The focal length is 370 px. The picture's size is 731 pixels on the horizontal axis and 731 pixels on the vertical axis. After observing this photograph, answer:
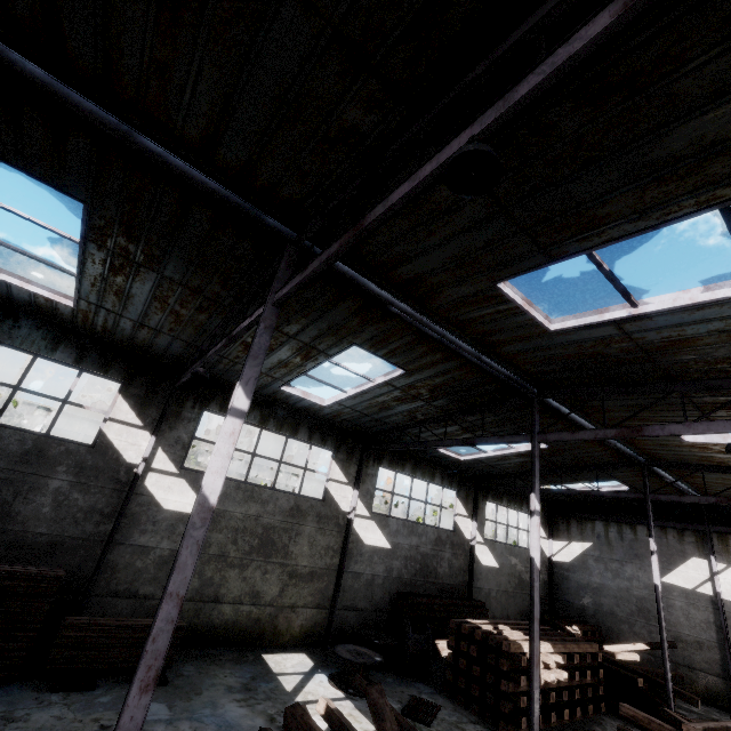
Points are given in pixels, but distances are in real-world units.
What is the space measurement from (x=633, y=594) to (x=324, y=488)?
18.0 meters

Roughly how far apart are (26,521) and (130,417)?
3.38 meters

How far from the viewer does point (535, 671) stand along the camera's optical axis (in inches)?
314

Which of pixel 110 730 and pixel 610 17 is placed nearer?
pixel 610 17

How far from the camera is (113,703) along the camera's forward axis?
7559mm

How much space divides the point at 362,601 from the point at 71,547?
404 inches

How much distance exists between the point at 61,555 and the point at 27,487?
2007 millimetres

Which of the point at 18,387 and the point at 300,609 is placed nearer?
the point at 18,387

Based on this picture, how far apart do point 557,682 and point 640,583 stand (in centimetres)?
1183

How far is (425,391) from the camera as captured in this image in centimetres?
1161

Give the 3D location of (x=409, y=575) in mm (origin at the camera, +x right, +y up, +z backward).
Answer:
(1966, -9372, -16344)

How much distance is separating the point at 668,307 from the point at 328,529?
12985 millimetres

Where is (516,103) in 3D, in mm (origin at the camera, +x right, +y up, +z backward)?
(1089, 1887, -2631)

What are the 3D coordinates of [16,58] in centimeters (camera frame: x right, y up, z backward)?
(-434, 381, -454)

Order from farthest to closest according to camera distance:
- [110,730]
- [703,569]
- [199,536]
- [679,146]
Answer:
[703,569], [110,730], [199,536], [679,146]

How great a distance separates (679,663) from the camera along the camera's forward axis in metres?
17.2

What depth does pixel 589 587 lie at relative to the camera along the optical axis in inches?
824

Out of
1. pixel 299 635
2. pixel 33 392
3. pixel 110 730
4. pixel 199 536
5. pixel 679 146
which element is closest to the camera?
pixel 679 146

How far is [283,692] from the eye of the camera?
944 cm

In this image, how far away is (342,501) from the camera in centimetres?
1506

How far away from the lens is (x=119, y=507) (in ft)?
34.8

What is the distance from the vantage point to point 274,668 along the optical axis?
1073 centimetres

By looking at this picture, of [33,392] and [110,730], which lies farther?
[33,392]
